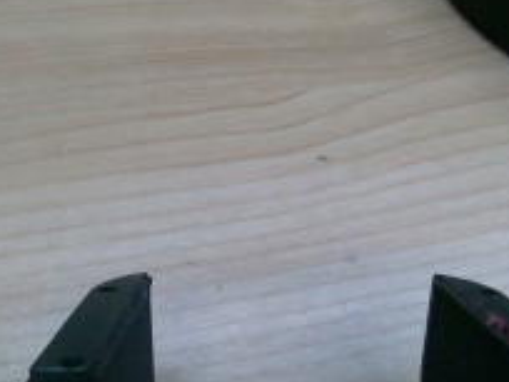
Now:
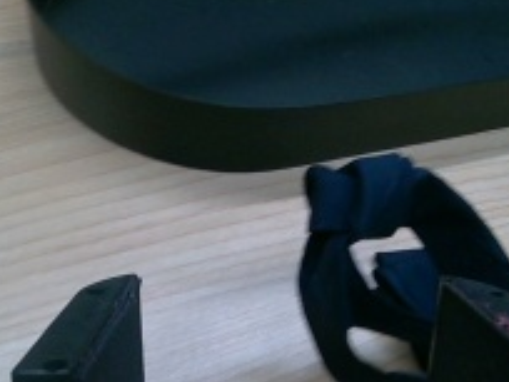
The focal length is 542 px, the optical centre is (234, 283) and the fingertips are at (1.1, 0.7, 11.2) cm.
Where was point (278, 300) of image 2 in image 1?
out of view
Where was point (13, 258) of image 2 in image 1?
[465, 209]
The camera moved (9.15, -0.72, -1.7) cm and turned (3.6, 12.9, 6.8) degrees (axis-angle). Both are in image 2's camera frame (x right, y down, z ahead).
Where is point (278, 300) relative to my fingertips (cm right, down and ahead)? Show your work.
Same point in image 1: out of view, so can't triangulate
Depth by eye ≈ 16.9 cm
Right of the camera = (x − centre x) × depth ÷ focal length = (278 − 234) × 16.9 ÷ 542 = 1.4 cm
Down from the camera = (y − centre y) × depth ÷ focal length = (300 − 283) × 16.9 ÷ 542 = 0.5 cm
Offset = (right, down, depth) − fingertips = (1.4, 0.5, 16.9) − (1.1, 0.7, 11.2) = (0.3, -0.2, 5.7) cm
Between the fingers? no
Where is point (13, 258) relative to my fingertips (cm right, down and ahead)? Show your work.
Same point in image 1: (465, 209)
Lens distortion: small
Without the rotation = (465, 209) rotated by (-3.6, -12.9, -6.8) degrees = (323, 229)
Shift in x = 323 − 13 = 310 px
Pixels from centre = 323 − 234 = 89 px
Depth = (focal length × move right − pixels from centre × move ahead) ÷ shift = (542 × 9.15 − 89 × (-1.7)) ÷ 310 = (4959.3 − (-151.3)) ÷ 310 = 5110.6 ÷ 310 = 16.5 cm
Right of the camera = (x − centre x) × depth ÷ focal length = (13 − 234) × 16.5 ÷ 542 = -6.7 cm
Down from the camera = (y − centre y) × depth ÷ focal length = (258 − 283) × 16.5 ÷ 542 = -0.8 cm
Offset = (right, down, depth) − fingertips = (-6.7, -0.8, 16.5) − (1.1, 0.7, 11.2) = (-7.8, -1.5, 5.3) cm
Between the fingers? no
